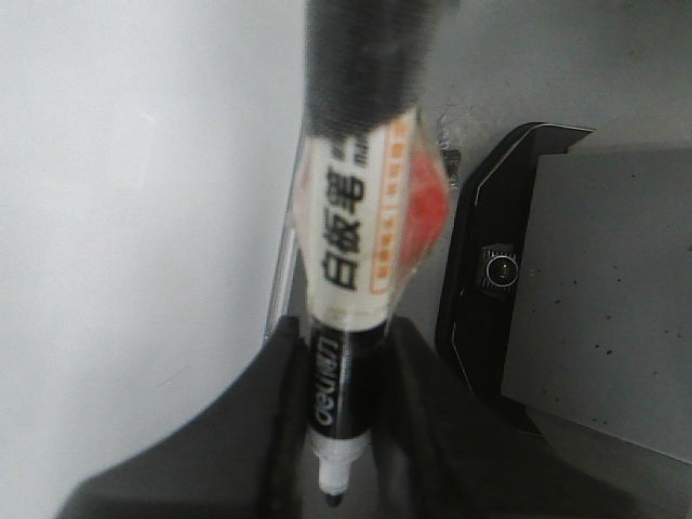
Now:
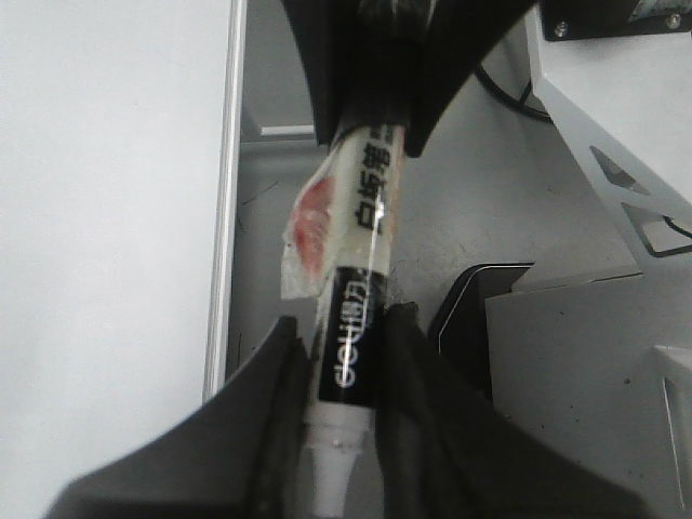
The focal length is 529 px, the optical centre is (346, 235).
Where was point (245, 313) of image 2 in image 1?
hidden
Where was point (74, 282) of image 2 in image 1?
[180, 16]
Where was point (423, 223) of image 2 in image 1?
[485, 68]
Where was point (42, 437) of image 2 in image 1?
[144, 174]
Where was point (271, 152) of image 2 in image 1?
out of view
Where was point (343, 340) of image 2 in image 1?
moved
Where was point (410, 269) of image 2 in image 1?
[460, 116]
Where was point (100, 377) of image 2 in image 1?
[198, 129]
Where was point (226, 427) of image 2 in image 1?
on the gripper
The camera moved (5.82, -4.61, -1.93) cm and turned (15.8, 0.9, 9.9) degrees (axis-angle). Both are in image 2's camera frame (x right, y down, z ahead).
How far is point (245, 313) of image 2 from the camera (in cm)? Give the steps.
Match in image 1: hidden, so can't triangulate
Depth ≈ 109.5 cm
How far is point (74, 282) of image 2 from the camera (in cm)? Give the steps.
Match in image 1: (180, 16)
Lens distortion: small
Without the rotation = (180, 16) rotated by (-15.8, -0.9, -9.9) degrees = (161, 201)
Parallax in x = 161 − 74 = 87 px
Pixels from centre = 161 − 346 = -185 px
Depth = (focal length × move right − pixels from centre × move ahead) / parallax = (529 × 5.82 − (-185) × (-1.93)) / 87 = (3078.78 − 357.05) / 87 = 2721.73 / 87 = 31.3 cm
